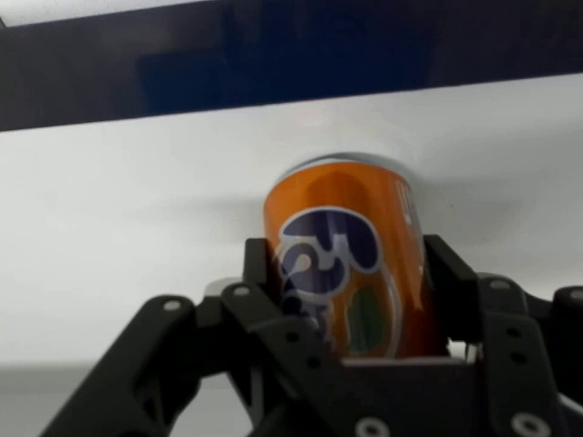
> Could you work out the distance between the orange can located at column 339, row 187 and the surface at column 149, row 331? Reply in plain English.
I'd say 7.8 cm.
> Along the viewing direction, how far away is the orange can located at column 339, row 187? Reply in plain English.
I'd say 15.0 cm.
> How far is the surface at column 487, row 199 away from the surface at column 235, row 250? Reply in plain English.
11.1 cm or so.
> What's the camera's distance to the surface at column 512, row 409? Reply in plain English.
About 7.6 cm from the camera.
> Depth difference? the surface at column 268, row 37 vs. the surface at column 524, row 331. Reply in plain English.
Approximately 6.9 cm.
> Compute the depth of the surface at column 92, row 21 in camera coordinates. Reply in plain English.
18.7 cm from the camera.
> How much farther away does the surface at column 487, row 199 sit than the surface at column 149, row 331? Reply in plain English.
Something like 8.2 cm.
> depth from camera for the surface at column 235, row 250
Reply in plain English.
It's about 21.0 cm away.
